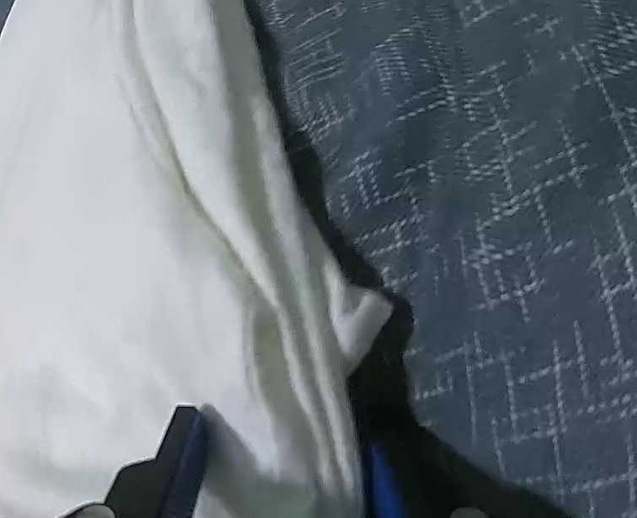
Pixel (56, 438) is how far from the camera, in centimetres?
Approximately 14.8 cm.
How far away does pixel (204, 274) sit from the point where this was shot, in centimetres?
Approximately 11.6 cm.
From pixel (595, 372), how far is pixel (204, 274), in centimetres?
Approximately 8.3 cm.
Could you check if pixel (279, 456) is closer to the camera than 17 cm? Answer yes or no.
Yes.
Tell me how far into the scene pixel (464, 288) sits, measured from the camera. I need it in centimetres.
Approximately 9.4 cm.
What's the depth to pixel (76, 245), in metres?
Approximately 0.155 m.
